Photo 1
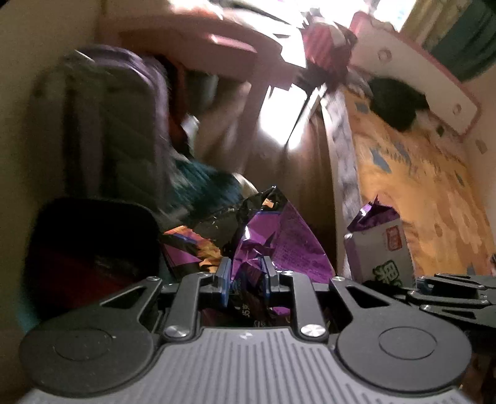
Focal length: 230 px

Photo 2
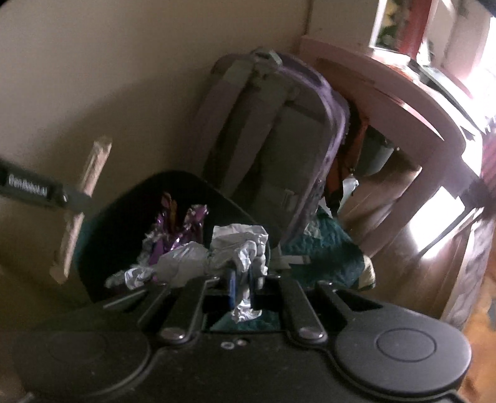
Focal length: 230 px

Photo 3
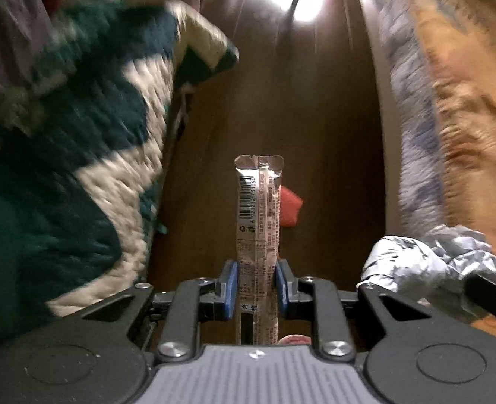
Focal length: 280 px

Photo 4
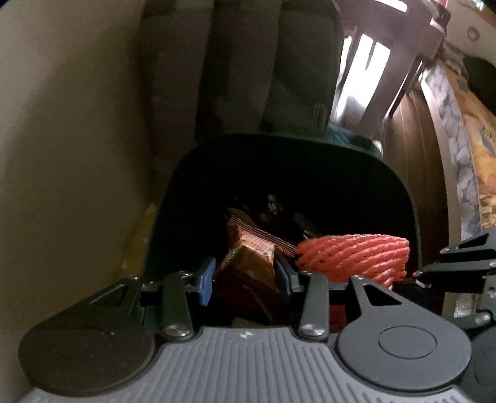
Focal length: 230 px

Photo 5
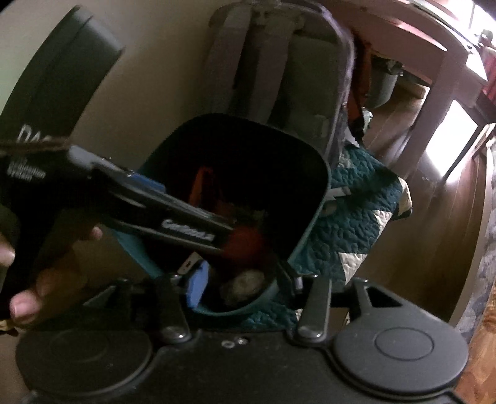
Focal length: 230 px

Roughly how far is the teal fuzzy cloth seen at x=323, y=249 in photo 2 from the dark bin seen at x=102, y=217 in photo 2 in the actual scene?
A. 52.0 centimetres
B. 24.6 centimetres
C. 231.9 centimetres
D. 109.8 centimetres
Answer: A
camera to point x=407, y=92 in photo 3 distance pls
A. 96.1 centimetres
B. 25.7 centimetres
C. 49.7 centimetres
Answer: C
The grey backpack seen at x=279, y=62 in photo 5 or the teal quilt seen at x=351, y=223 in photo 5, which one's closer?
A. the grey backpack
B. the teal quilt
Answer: A
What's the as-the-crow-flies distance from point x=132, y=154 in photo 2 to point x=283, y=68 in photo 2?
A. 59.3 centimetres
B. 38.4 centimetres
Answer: B
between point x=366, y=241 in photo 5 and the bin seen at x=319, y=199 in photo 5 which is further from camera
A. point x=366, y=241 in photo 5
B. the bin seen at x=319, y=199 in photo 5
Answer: A
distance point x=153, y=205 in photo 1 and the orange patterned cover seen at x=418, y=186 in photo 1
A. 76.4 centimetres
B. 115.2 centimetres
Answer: B
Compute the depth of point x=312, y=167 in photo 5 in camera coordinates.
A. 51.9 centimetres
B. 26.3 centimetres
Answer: B
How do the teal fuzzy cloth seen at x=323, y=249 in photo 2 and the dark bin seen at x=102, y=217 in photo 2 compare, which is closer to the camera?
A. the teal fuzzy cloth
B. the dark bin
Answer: B
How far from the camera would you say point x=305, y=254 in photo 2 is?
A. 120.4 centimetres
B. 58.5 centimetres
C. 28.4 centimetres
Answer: B
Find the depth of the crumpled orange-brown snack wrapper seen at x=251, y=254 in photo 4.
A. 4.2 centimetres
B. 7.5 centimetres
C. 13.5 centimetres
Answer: C
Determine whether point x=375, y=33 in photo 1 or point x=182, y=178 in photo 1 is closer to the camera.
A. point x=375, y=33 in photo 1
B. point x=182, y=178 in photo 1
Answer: B
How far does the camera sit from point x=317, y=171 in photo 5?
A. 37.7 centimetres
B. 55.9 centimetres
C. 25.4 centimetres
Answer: C
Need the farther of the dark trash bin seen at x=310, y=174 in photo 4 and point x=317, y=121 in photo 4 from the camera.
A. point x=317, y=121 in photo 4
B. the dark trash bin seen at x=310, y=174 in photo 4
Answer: A
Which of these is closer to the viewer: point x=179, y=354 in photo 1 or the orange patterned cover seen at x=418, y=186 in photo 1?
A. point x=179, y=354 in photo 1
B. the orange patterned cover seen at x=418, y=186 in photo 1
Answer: A
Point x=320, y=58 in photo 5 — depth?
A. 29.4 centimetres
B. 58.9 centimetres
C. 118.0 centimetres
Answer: A
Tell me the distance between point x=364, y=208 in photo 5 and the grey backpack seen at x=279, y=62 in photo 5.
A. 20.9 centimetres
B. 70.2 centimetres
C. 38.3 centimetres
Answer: C
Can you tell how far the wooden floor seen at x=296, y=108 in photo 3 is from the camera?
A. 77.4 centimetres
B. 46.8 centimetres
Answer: A
